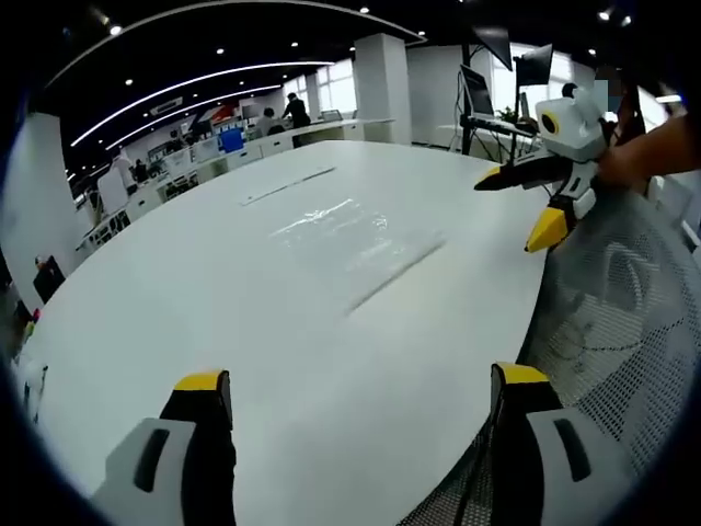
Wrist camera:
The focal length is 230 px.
For point (523, 246) and point (541, 239), which is farther from the camera?
Point (523, 246).
If I'm looking through this camera, how far away is point (437, 133)? Roughly is fine. Spell it out.
Three hundred eighty centimetres.
What's the z-distance of point (418, 136) from the camera? Roughly is fine. Spell it out.
Four hundred eight centimetres.
What's the distance from my viewpoint to point (310, 109)? Roughly is fine. Spell it out.
Five hundred forty-four centimetres.
Between point (489, 387) and point (313, 190), which is further from where the shot was taken?
Point (313, 190).
